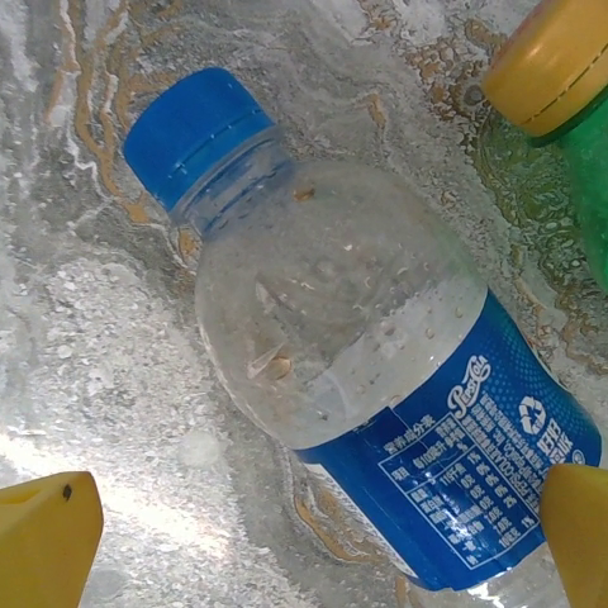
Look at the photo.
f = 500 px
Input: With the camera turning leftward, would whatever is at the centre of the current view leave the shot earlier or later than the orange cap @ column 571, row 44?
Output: Later
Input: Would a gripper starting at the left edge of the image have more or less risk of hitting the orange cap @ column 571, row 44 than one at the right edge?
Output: Less
